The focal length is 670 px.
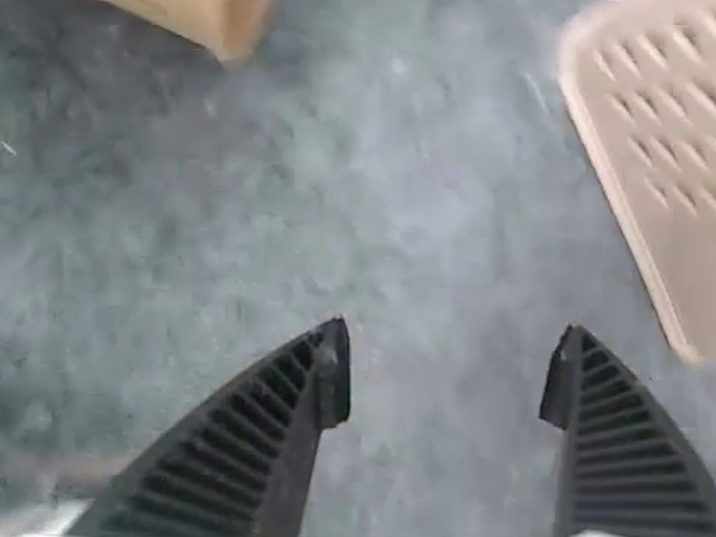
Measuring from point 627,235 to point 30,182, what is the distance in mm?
219

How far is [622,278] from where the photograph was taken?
0.26 m

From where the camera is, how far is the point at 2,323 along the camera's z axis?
0.775 ft

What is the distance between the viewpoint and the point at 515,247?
25.6cm

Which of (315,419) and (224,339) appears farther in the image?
(224,339)

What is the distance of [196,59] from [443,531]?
0.658 ft

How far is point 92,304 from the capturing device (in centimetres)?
23.9

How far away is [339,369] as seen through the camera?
0.13 meters

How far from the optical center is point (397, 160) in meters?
0.24

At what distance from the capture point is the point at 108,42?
22.7 cm

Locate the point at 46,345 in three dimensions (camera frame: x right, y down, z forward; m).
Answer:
(-0.106, 0.026, 0.239)

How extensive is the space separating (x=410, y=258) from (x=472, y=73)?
73 mm

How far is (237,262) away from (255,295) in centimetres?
1.3

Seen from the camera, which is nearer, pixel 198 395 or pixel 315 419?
pixel 315 419

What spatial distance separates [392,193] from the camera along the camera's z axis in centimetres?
24.7

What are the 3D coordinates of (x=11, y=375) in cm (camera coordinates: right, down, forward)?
(-11.8, 3.6, 23.9)

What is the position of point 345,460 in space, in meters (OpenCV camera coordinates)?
(-0.005, 0.073, 0.259)

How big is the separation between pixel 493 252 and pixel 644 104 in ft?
0.26

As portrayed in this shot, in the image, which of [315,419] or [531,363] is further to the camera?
[531,363]

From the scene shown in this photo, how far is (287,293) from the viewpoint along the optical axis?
0.812 feet

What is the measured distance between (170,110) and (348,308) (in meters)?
0.09
